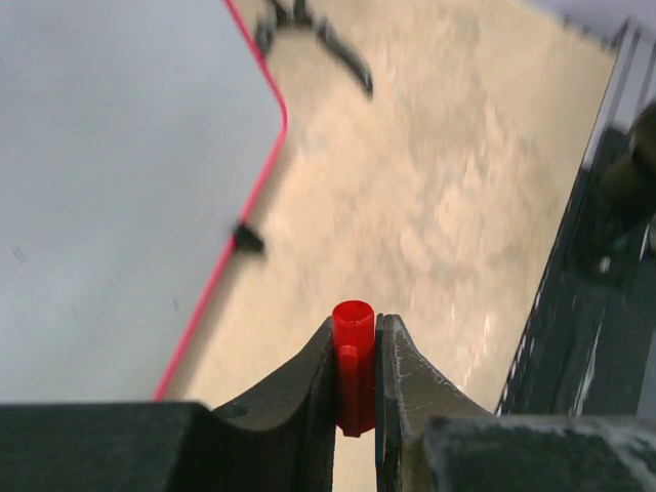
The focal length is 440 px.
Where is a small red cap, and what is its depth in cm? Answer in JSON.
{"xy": [352, 313], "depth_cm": 11.9}
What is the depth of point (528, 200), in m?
0.439
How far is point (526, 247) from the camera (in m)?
0.416
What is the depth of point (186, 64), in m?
0.267
